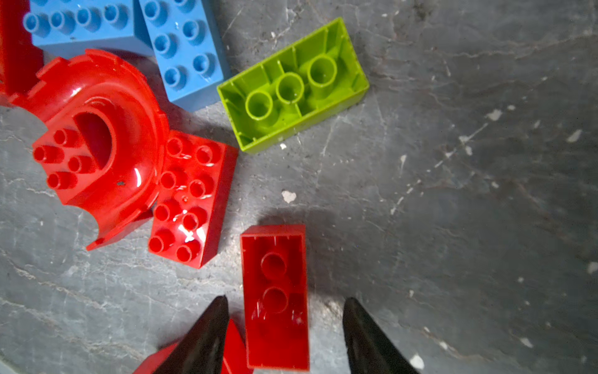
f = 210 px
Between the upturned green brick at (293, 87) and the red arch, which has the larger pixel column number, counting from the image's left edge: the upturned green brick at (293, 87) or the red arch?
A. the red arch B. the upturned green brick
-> B
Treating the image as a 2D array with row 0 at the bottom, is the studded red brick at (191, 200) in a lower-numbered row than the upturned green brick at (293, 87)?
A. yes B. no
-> A
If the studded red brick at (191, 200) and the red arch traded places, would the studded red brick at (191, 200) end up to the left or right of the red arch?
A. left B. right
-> A
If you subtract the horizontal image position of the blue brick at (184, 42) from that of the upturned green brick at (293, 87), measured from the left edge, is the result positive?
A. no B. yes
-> B
